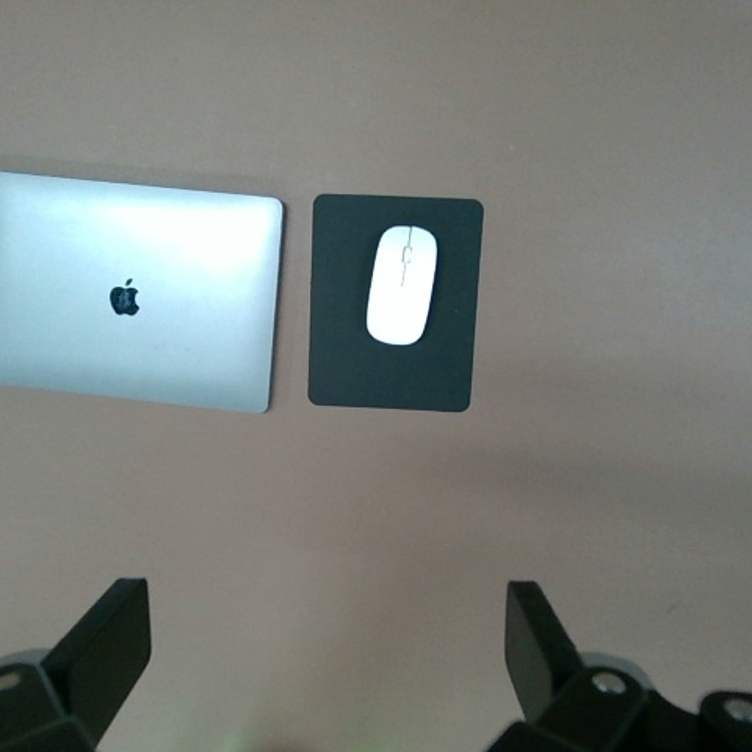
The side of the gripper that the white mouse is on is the right.
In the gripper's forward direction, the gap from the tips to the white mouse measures 0.43 m.
